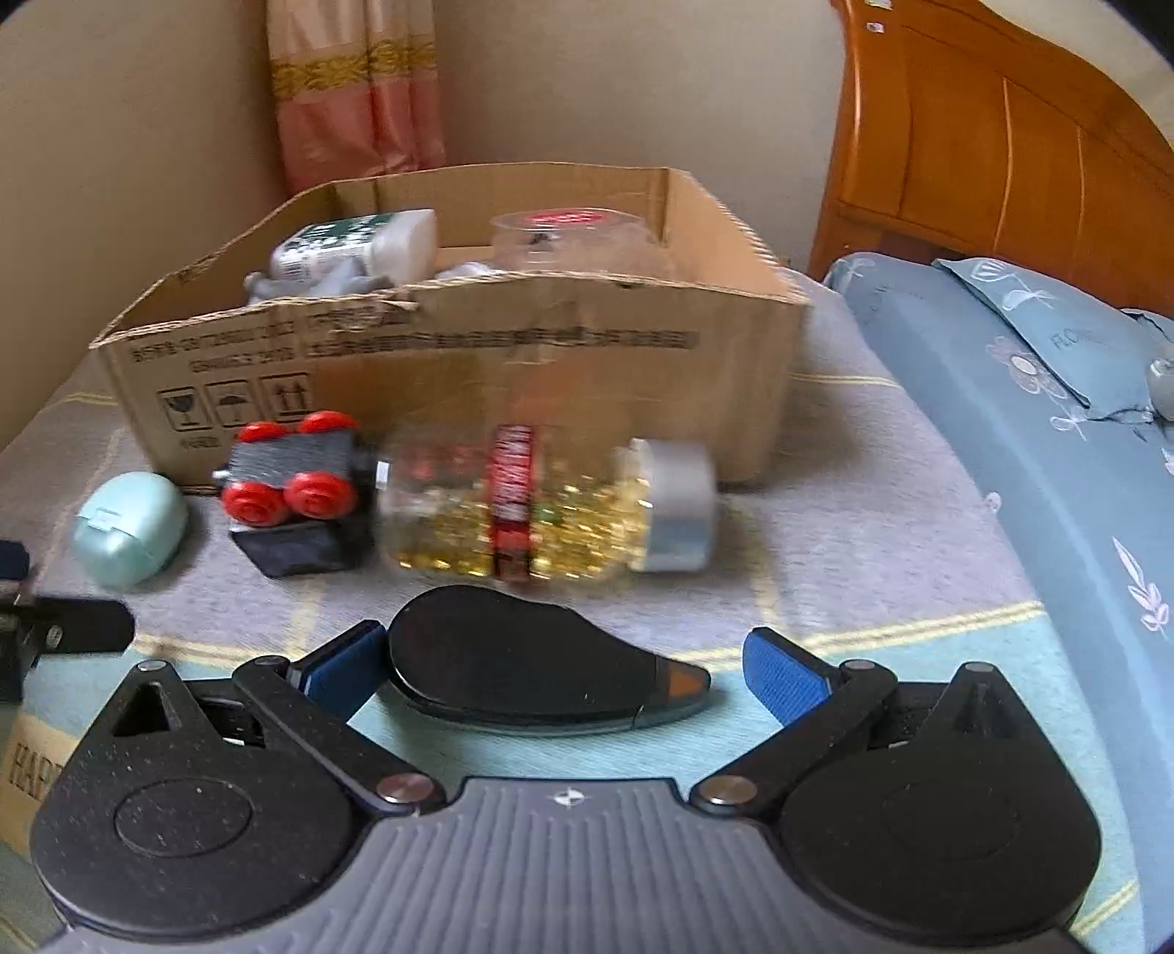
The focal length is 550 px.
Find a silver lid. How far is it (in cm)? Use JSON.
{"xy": [679, 478], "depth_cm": 14.6}
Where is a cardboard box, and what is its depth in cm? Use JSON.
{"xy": [605, 359], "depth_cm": 15.5}
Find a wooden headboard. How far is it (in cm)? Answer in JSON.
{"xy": [923, 130], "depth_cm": 62.6}
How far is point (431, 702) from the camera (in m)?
0.116
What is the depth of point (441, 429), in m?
0.154
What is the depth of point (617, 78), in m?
0.760
